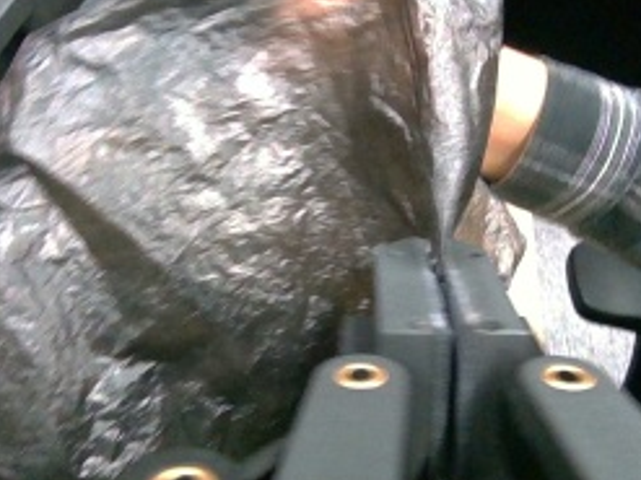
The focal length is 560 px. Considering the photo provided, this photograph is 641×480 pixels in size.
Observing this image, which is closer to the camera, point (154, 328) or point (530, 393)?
point (530, 393)

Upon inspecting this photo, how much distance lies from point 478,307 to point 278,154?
52mm

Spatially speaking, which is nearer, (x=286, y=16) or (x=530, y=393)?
(x=530, y=393)

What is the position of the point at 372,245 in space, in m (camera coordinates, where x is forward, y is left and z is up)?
(0.119, -0.011, -0.001)

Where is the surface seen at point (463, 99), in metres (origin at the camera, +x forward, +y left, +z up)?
(0.111, -0.029, 0.028)

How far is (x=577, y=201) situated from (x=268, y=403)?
0.192 meters

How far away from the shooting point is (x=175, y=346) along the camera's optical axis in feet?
0.340

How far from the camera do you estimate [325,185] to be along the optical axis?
0.117 metres

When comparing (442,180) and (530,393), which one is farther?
(442,180)

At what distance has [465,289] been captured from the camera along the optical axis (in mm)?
90

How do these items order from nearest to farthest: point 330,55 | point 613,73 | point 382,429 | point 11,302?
point 382,429 → point 11,302 → point 330,55 → point 613,73

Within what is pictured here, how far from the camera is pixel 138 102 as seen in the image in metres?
0.106

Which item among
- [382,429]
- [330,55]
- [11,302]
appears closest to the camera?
[382,429]

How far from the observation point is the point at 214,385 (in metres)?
0.108

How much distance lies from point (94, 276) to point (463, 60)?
8.1cm

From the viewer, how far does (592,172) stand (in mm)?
240

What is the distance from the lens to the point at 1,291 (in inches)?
3.89

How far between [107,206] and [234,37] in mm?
44

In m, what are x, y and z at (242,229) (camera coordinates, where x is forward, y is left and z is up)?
(0.107, 0.014, 0.002)

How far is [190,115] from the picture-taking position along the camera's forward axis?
0.108 m

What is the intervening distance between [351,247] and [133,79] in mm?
53

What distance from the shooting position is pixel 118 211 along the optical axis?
0.099 m

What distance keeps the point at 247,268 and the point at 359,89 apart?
4.4 centimetres
